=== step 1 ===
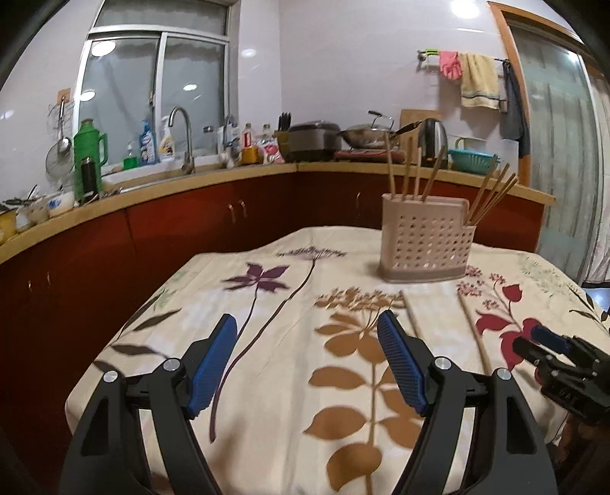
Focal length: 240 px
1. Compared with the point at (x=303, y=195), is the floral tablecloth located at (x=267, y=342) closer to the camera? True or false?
True.
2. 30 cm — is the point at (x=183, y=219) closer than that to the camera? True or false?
False.
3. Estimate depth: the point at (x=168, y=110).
105.1 cm.
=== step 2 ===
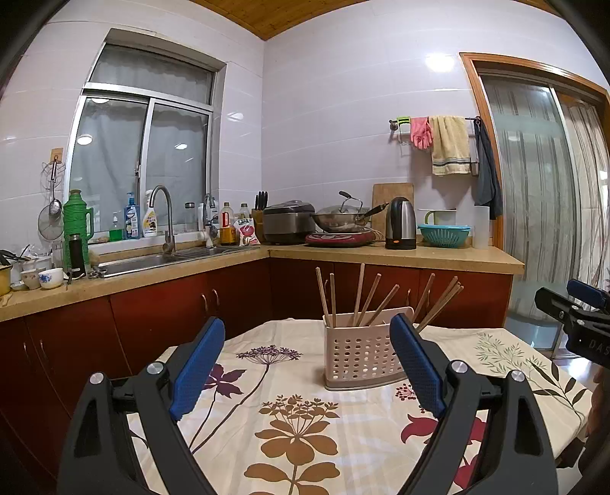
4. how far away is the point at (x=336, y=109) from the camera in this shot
141.2 cm.
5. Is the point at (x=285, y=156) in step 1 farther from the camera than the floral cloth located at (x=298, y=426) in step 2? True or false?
True.
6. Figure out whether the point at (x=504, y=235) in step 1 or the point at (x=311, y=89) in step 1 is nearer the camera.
The point at (x=504, y=235) in step 1.
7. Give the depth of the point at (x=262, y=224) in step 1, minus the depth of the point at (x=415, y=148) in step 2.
-23.3 cm.
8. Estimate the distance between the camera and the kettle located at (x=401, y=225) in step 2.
94.0 cm.
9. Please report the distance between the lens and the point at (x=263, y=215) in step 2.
130.6 cm.
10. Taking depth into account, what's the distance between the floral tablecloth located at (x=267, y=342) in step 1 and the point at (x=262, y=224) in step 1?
73.7 cm.
